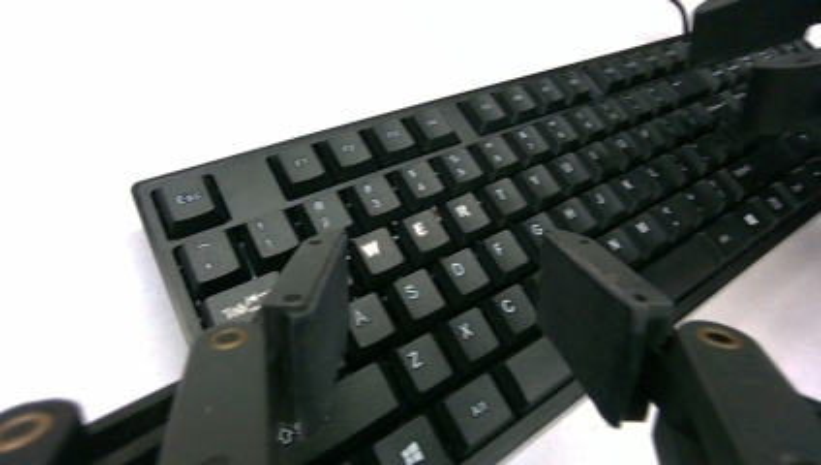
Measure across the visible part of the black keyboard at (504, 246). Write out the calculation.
True span: about 13.5 cm
Edges: (463, 93), (551, 418)
Span in pixels = sqrt((551 - 463)^2 + (418 - 93)^2) = 337 px
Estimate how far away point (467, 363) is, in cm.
13.1
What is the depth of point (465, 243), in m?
0.153
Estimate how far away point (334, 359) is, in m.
0.085
